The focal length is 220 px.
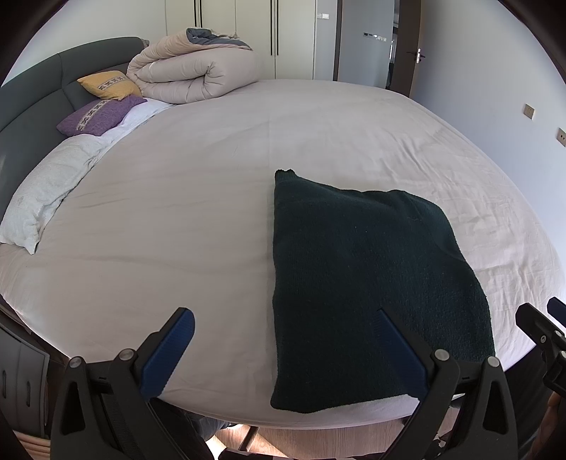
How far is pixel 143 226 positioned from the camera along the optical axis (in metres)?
0.292

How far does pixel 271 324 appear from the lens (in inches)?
7.92

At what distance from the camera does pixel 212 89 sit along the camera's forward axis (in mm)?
821

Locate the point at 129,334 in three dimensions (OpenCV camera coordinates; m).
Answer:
(-0.173, 0.101, 0.182)

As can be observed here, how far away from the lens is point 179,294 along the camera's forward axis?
220 mm

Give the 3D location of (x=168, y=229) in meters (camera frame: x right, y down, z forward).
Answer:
(-0.167, -0.021, 0.286)

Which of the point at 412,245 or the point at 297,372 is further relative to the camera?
the point at 412,245

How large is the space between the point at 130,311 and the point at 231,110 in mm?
737

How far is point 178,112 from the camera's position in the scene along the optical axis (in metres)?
0.745

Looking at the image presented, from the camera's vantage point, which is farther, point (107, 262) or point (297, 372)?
point (107, 262)

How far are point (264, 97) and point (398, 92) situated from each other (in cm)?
215.7

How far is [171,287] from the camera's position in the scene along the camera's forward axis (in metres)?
0.225

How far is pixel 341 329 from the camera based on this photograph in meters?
0.162

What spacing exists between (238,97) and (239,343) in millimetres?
1021

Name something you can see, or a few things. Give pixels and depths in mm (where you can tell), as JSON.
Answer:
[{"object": "door", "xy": [412, 46]}, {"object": "rolled duvet", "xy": [191, 74], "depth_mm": 760}, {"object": "wide bed", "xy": [212, 170], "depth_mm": 390}]

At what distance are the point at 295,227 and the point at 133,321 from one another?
0.216 m

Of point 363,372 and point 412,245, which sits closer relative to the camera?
point 363,372

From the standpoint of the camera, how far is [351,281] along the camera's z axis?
0.189m
